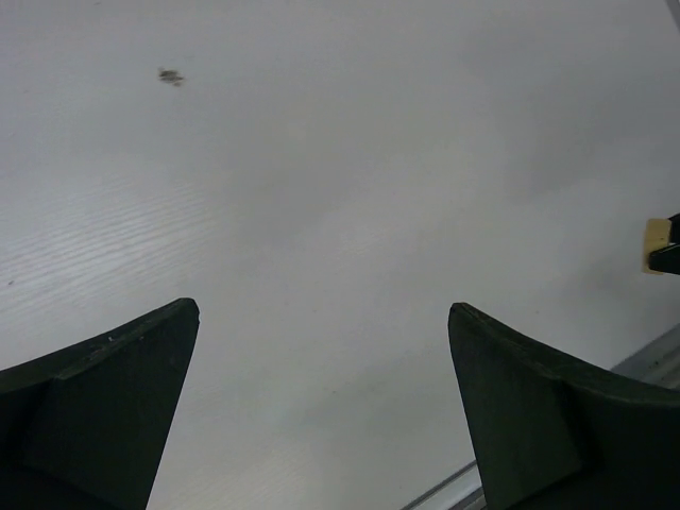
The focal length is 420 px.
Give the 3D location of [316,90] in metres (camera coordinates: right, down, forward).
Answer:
(-0.019, -0.164, 0.398)

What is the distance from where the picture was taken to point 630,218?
470 millimetres

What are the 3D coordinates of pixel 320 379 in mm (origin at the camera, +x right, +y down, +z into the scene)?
(-14, 103, 364)

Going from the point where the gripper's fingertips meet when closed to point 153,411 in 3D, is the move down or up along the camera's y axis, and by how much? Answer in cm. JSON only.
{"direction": "down", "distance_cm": 2.5}

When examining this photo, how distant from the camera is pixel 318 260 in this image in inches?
14.84

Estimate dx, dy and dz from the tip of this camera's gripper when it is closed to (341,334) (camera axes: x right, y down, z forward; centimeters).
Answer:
(1.0, 4.8, 22.4)

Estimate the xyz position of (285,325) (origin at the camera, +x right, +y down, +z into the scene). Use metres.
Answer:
(-0.044, 0.056, 0.363)

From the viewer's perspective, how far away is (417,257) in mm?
401

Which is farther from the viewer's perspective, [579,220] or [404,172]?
[579,220]

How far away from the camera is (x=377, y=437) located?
36.9 centimetres

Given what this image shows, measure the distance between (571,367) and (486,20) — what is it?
1.594 feet

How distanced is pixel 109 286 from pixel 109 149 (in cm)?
11.5

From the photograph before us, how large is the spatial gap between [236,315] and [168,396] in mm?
231

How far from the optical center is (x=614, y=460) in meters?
0.061

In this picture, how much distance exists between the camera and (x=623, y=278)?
1.498 feet

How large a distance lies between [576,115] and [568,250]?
0.160m

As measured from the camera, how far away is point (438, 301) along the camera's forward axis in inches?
15.76

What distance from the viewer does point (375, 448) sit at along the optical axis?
1.205 feet

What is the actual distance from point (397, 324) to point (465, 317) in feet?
0.857

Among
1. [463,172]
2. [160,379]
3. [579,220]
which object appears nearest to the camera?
[160,379]

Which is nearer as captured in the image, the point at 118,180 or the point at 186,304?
the point at 186,304

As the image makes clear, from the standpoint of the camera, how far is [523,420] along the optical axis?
90mm

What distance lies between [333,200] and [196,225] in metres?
0.124

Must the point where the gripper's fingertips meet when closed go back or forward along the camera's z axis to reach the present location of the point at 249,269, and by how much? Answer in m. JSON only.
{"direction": "forward", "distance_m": 0.212}

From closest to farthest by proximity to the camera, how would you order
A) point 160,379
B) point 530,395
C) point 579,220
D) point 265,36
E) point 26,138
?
point 530,395 < point 160,379 < point 26,138 < point 265,36 < point 579,220

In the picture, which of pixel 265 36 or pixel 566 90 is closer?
pixel 265 36

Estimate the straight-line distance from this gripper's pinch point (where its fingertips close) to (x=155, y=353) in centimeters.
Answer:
5.7
